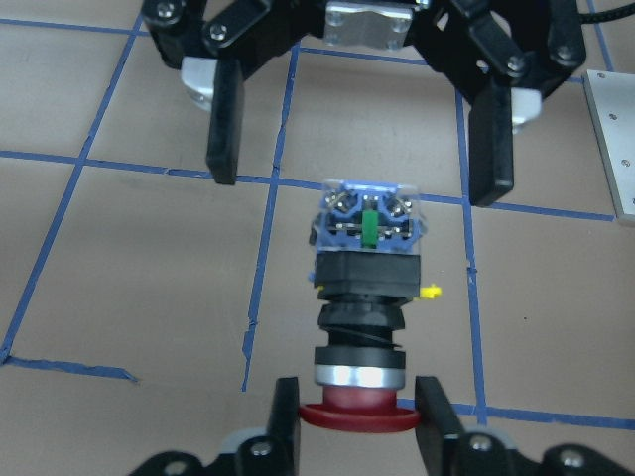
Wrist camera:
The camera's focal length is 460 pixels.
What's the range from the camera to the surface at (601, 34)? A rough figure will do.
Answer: About 74cm.
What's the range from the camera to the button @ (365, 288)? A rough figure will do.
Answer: About 14cm.
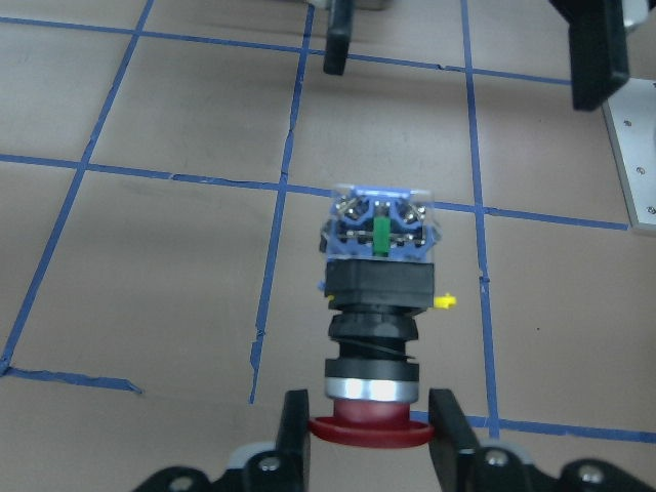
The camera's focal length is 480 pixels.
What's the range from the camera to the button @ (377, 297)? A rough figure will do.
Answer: About 14cm.
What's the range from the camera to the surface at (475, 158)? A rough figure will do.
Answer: About 61cm.
